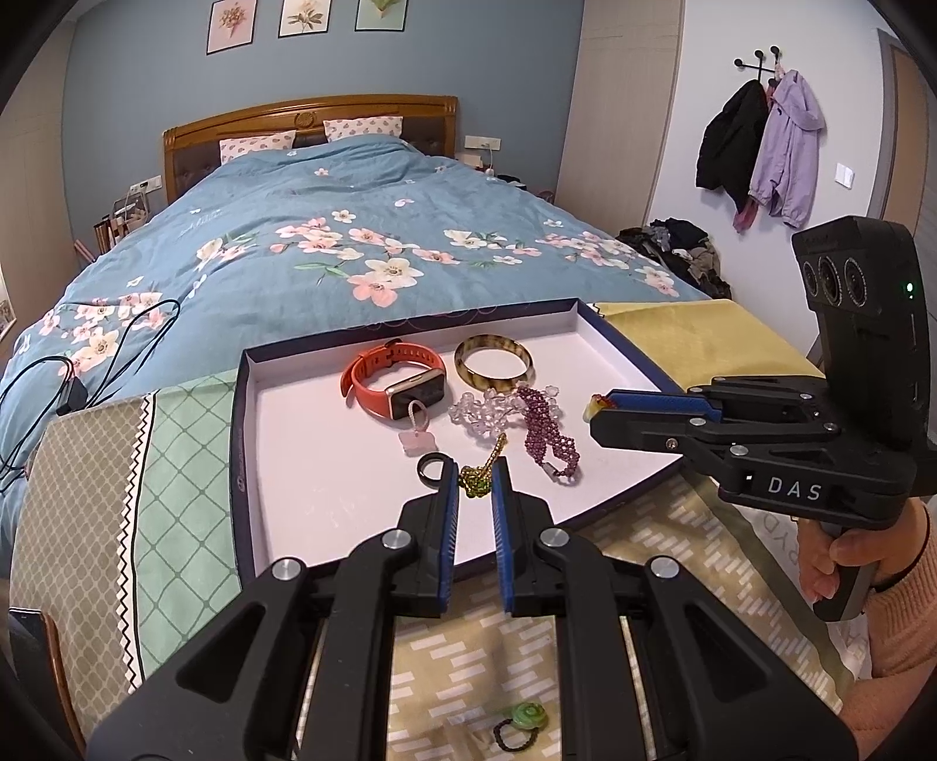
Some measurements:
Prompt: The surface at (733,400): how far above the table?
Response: 3.6 inches.

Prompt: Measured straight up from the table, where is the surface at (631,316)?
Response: 0.0 inches.

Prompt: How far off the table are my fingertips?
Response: 2.6 inches.

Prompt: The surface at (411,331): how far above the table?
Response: 0.7 inches.

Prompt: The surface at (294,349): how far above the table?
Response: 0.8 inches.

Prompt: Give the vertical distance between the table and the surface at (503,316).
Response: 0.7 inches.

